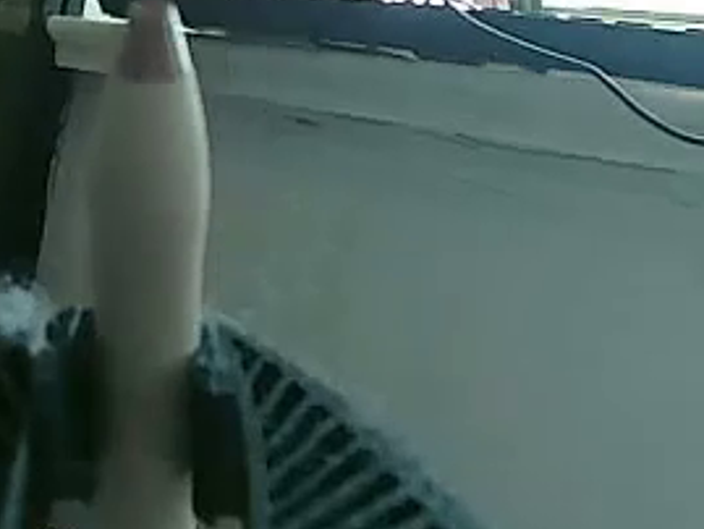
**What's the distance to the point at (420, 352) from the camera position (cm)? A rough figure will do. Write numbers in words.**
Fifty-six centimetres.

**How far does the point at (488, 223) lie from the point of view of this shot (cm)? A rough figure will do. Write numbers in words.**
Fifty-four centimetres.

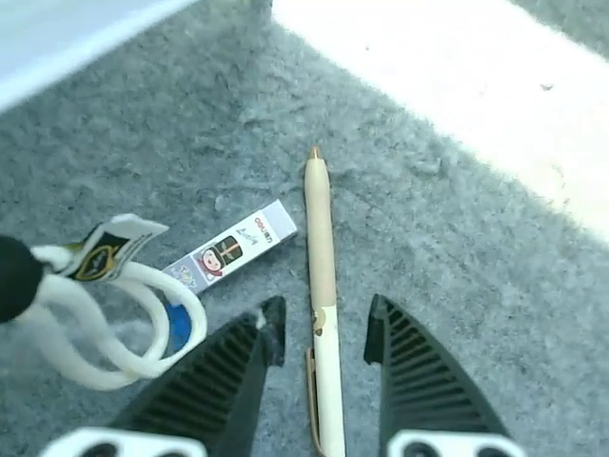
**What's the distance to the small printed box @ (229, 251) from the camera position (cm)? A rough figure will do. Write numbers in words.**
Seventeen centimetres.

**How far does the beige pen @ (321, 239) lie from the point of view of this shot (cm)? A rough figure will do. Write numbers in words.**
Eighteen centimetres.

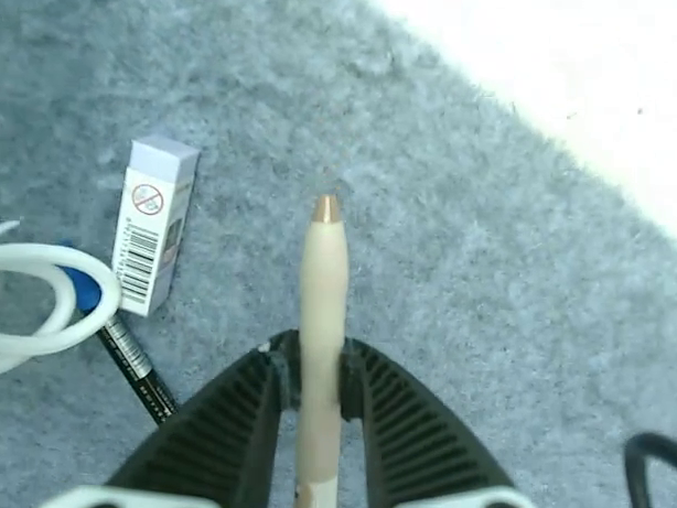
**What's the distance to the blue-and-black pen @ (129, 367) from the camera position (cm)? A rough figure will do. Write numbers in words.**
Nineteen centimetres.

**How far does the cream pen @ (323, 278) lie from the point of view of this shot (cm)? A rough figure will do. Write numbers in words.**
Eleven centimetres.

